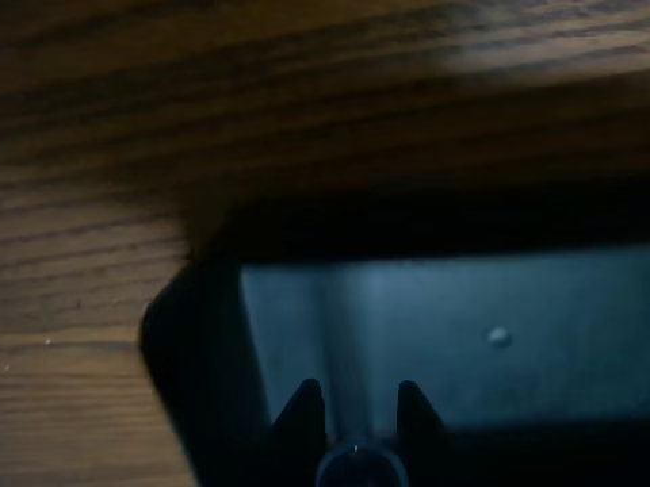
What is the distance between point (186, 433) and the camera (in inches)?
3.80

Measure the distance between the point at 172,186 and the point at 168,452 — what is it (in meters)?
0.115

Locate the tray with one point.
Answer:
(585, 325)

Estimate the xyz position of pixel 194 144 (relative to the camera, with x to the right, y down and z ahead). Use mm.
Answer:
(-32, -24, 110)

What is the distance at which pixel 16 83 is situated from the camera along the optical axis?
4.02 inches

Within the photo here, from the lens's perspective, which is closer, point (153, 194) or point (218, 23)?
point (218, 23)

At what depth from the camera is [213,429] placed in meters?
0.109

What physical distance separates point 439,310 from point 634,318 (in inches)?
2.53

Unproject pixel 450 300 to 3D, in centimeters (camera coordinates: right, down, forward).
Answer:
(3.7, 1.7, 12.6)

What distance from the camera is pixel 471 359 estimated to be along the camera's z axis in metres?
0.139

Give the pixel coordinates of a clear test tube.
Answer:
(350,355)

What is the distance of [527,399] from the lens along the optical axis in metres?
0.150

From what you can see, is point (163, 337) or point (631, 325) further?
point (631, 325)

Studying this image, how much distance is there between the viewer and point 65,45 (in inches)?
3.86

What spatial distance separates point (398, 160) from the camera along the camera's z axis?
112 millimetres

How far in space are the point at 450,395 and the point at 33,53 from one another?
15.0 cm

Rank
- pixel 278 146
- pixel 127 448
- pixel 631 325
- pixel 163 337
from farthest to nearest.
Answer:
1. pixel 127 448
2. pixel 631 325
3. pixel 278 146
4. pixel 163 337

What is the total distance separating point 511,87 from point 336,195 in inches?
1.99

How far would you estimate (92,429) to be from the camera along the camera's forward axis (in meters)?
0.167
